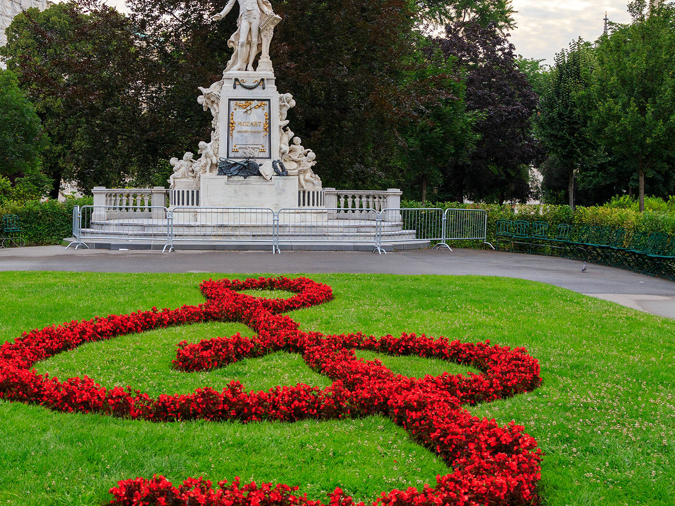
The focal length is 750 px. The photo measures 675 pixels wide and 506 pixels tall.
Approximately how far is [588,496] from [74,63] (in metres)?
29.4

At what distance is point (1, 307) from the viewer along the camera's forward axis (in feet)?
32.1

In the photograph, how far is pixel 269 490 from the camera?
398 centimetres

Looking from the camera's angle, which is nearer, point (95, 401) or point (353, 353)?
point (95, 401)

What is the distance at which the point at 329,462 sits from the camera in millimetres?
4855

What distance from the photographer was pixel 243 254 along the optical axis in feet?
60.4

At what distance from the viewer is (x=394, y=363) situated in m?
7.58

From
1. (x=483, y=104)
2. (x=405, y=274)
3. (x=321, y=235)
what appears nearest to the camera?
(x=405, y=274)

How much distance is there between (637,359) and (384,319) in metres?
2.96

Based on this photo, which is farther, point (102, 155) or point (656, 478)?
point (102, 155)

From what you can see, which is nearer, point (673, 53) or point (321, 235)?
point (321, 235)

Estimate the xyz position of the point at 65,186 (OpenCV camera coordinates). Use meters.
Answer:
(-19.14, -4.69, 50.77)

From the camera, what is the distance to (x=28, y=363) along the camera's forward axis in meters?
6.84

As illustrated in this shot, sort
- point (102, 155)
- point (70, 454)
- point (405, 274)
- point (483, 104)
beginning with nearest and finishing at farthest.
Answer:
point (70, 454) → point (405, 274) → point (102, 155) → point (483, 104)

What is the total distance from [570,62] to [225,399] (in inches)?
1434

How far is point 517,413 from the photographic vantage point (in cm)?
602

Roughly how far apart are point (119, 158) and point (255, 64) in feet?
29.6

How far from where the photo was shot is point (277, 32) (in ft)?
100.0

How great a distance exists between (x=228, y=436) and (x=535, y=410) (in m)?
2.47

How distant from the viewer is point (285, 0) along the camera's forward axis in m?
30.8

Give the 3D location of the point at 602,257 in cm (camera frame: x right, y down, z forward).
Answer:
(653, 13, 1954)

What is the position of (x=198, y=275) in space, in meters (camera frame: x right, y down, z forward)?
(-2.55, 0.41, 13.47)

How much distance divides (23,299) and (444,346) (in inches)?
242
